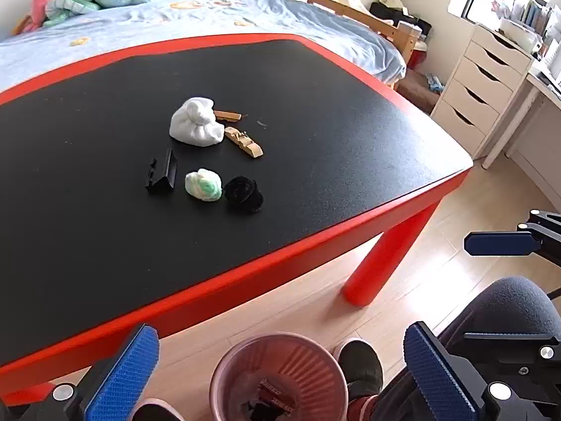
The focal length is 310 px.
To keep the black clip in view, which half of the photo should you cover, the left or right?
right
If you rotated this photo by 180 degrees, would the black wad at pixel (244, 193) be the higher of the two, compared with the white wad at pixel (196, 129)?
yes
